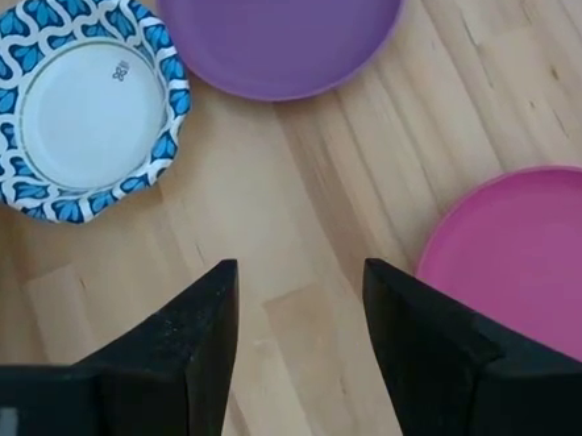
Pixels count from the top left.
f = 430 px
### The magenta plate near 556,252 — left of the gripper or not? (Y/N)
N

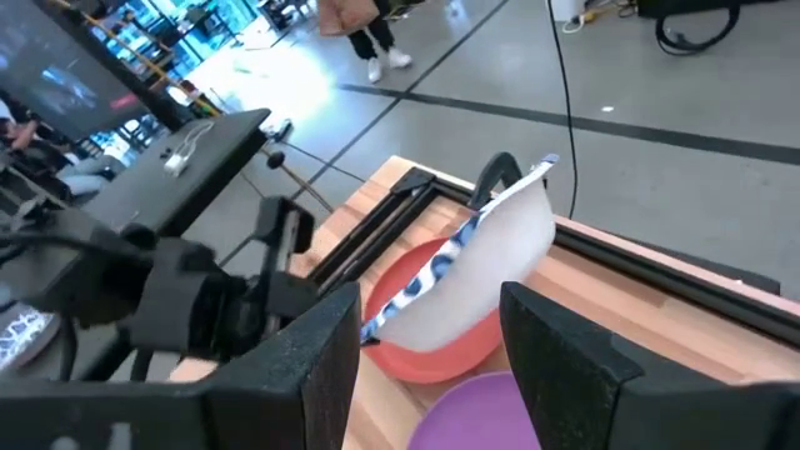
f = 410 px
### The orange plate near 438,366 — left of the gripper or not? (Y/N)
N

